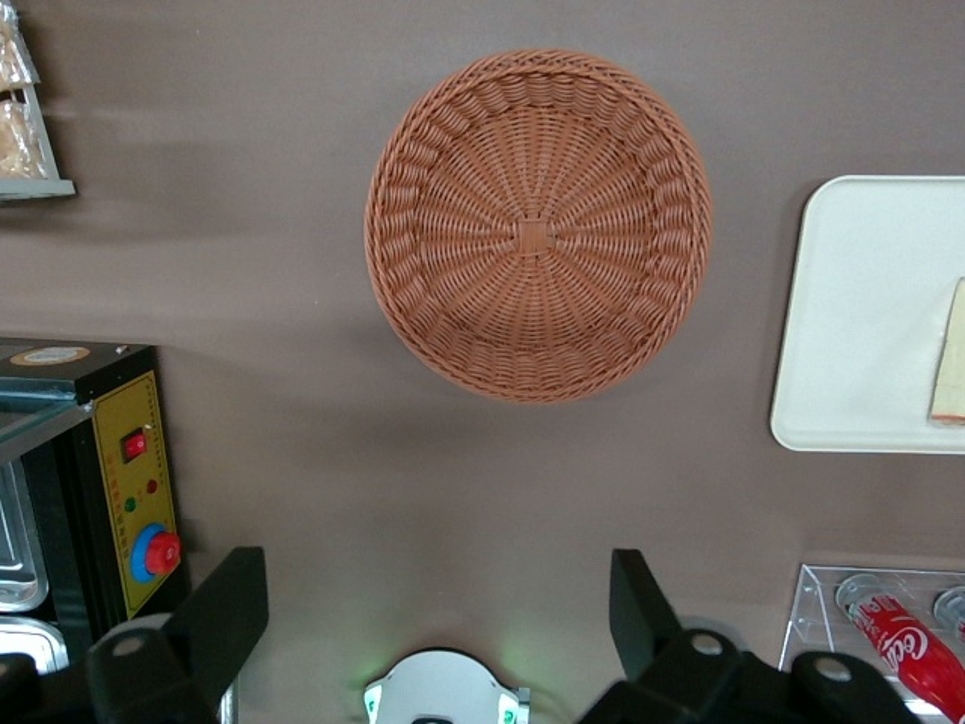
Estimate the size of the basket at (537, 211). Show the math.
Real size ≈ 29.1 cm
Opposite edges: (537, 50), (537, 401)
Size in the image = 401 - 50 = 351 px
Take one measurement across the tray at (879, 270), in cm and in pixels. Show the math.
Real size ≈ 27.1 cm
Opposite edges: (867, 177), (867, 451)
Size in the image = 451 - 177 = 274 px
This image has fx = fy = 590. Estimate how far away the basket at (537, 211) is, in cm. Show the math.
Distance = focal length × real size / size in the image = 590 × 29.1 / 351 = 48.9 cm
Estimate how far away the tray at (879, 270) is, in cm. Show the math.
Distance = focal length × real size / size in the image = 590 × 27.1 / 274 = 58.4 cm
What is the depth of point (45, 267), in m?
0.585
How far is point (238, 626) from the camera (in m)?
0.132
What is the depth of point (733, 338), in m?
0.571
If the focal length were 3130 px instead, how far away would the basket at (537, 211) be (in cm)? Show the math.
Distance = focal length × real size / size in the image = 3130 × 29.1 / 351 = 259.5 cm
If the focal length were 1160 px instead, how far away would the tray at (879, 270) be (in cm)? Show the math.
Distance = focal length × real size / size in the image = 1160 × 27.1 / 274 = 114.7 cm
